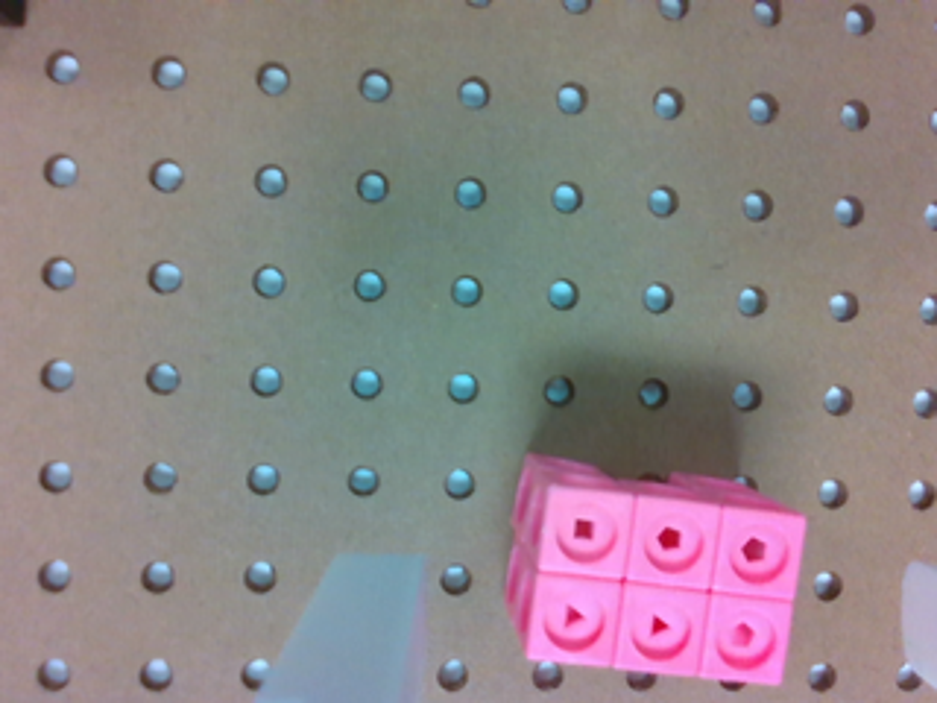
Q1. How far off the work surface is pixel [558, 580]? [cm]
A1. 4.0 cm

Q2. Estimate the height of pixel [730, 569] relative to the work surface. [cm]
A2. 4.0 cm

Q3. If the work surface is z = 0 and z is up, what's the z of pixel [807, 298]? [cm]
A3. 0.0 cm

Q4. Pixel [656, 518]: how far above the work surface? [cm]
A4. 4.0 cm

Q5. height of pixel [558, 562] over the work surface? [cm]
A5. 4.0 cm

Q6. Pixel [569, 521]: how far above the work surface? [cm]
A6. 3.9 cm

